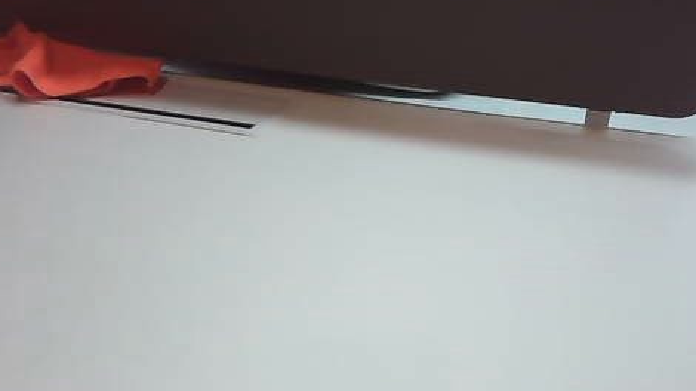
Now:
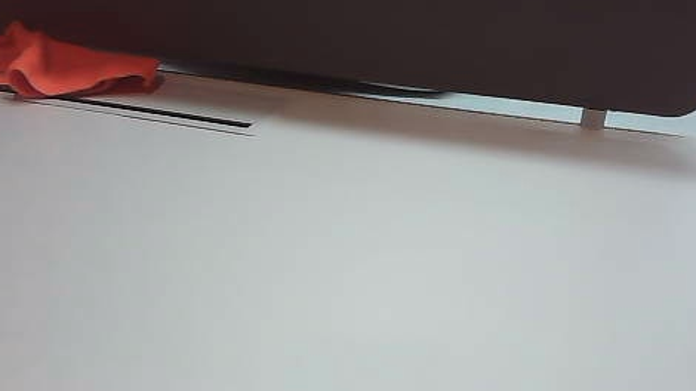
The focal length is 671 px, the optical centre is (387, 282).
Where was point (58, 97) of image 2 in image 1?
[61, 97]
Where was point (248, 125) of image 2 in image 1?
[250, 126]
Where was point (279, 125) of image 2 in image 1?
[281, 125]
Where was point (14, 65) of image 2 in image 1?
[16, 66]
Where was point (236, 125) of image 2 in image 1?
[238, 126]
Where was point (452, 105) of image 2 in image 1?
[454, 106]
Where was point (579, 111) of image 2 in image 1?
[583, 112]
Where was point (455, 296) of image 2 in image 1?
[457, 297]
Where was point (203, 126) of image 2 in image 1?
[205, 127]
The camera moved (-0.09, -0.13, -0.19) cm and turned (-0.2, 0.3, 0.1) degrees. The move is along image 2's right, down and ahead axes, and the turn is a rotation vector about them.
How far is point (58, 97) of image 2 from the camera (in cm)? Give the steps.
Same point in image 1: (61, 97)
Lens distortion: small
Corrected for the turn = (61, 97) rotated by (0.2, -0.3, -0.1) degrees = (56, 95)
Parallax in x = 56 - 58 = -2 px, too small to triangulate
Depth by eye: about 71.3 cm
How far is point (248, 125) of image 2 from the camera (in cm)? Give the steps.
Same point in image 1: (250, 126)
Lens distortion: small
Corrected for the turn = (250, 126) rotated by (0.2, -0.3, -0.1) degrees = (246, 124)
Parallax in x = 246 - 248 = -2 px, too small to triangulate
Depth by eye: about 66.3 cm
